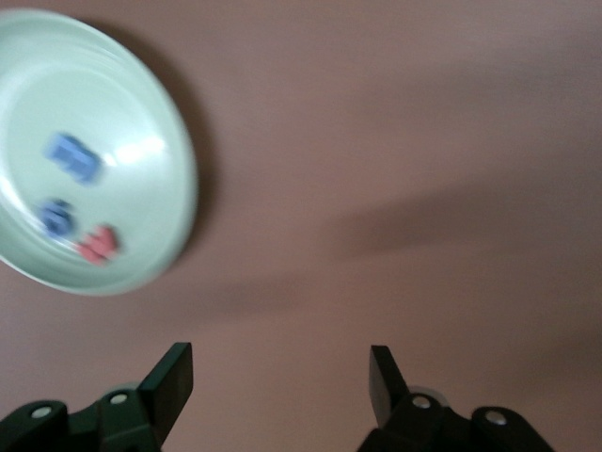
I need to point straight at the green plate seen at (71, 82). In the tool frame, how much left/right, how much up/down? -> 157 mm left, 159 mm up
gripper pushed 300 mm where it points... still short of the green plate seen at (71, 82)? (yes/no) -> No
